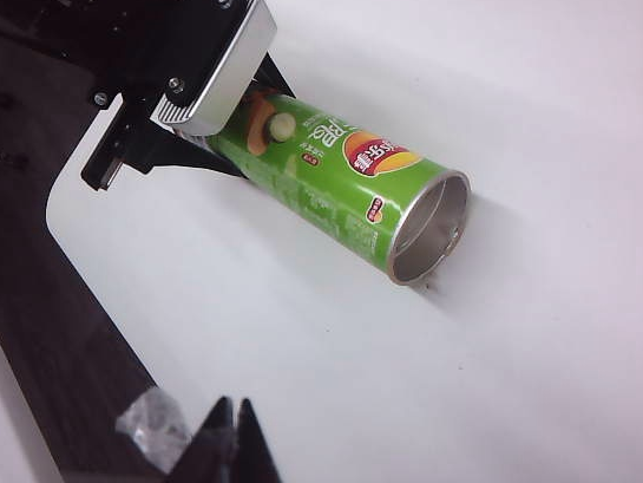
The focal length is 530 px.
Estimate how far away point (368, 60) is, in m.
0.400
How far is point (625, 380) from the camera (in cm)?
24.8
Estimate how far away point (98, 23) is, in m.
0.287
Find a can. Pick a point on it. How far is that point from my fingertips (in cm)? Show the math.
Where the fingertips would meet: at (233, 407), depth ≈ 9.6 cm
Can: at (391, 204), depth ≈ 24.2 cm
Ahead = object depth - fingertip depth = 24.2 - 9.6 = 14.6 cm
Right of the fingertips ≈ 5.7 cm
Down from the fingertips ≈ -3.4 cm
Distance = sqrt(ahead^2 + right^2 + down^2) = sqrt(14.6^2 + 5.7^2 + (-3.4)^2) = 16.0 cm
